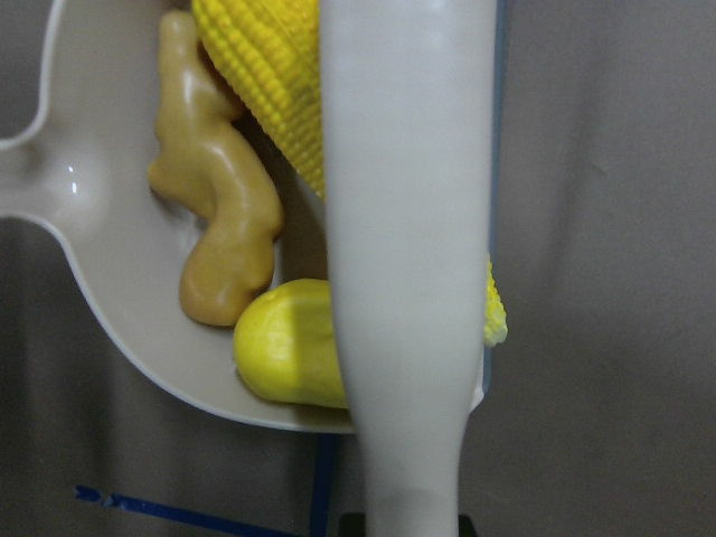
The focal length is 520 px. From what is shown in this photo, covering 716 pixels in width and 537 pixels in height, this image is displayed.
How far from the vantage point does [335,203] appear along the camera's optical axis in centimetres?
10.4

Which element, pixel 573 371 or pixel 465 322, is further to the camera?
pixel 573 371

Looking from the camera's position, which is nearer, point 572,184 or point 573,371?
point 572,184

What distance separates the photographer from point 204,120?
8.79 inches

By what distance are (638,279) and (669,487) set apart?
0.111 metres

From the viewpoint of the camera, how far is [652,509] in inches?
10.37

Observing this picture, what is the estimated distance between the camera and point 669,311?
0.780ft

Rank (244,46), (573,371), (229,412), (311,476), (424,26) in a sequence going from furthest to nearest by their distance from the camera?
(311,476) → (573,371) → (229,412) → (244,46) → (424,26)

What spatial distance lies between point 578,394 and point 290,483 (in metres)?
0.166

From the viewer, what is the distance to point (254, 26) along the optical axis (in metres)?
0.189

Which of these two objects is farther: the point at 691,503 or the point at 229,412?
the point at 691,503

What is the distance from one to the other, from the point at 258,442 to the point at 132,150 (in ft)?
0.558

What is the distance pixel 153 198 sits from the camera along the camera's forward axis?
254 millimetres

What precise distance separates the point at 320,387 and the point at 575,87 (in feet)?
0.545

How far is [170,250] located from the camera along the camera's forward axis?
259 mm

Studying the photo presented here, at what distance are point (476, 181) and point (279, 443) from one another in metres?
0.234

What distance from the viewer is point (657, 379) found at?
24.7 centimetres

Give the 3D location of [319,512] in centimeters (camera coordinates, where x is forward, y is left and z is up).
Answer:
(29.9, 2.3, -14.2)

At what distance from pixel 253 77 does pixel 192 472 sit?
23.2cm

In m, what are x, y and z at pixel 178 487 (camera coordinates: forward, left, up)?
(0.312, 0.109, -0.133)

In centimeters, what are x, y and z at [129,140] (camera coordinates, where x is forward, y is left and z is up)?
(23.9, 10.6, 5.8)

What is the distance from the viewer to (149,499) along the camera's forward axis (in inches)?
12.55

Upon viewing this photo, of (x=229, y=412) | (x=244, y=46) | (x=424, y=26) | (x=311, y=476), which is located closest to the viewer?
(x=424, y=26)
